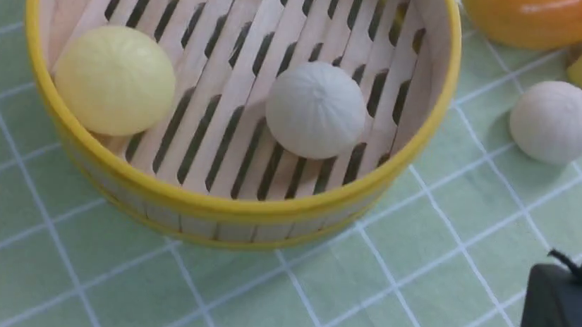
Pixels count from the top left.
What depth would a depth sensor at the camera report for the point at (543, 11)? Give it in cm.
About 37.9 centimetres
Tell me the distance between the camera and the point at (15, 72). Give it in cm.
About 36.0 centimetres
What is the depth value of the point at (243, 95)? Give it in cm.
About 35.0 centimetres
